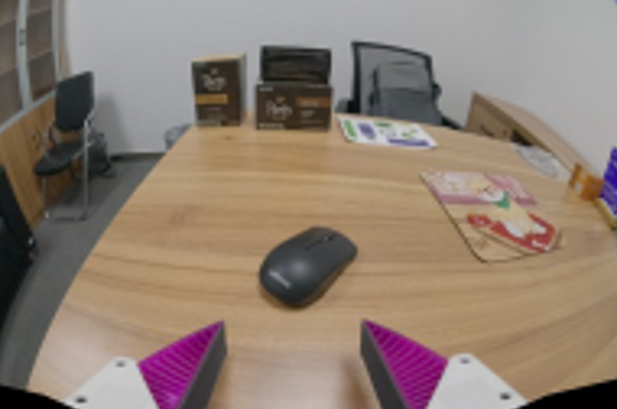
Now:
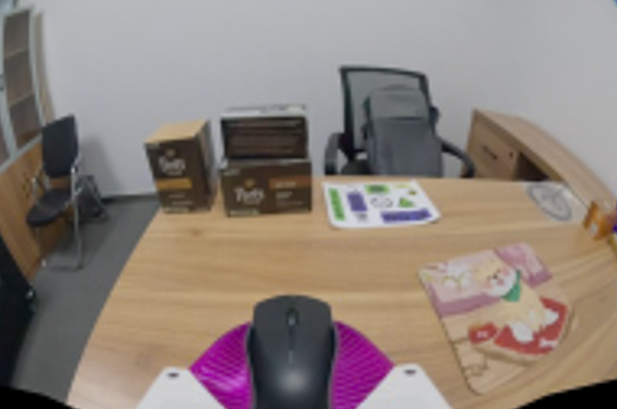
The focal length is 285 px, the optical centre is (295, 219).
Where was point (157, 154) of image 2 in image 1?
[202, 72]
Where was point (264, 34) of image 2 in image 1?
[283, 8]
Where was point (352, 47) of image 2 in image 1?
[364, 26]
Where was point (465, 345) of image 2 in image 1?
[466, 225]
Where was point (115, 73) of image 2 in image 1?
[136, 35]
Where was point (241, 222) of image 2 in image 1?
[269, 133]
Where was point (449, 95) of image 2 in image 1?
[452, 80]
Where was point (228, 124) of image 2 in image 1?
[268, 50]
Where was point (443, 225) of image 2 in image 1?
[440, 153]
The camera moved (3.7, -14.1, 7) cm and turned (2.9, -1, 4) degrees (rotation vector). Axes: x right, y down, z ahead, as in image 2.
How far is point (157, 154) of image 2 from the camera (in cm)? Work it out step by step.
Match in image 1: (202, 72)
Lens distortion: too large to triangulate
Estimated depth ≈ 42.1 cm
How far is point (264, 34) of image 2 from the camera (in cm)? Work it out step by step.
Match in image 1: (283, 8)
Lens distortion: too large to triangulate
Estimated depth ≈ 127.7 cm
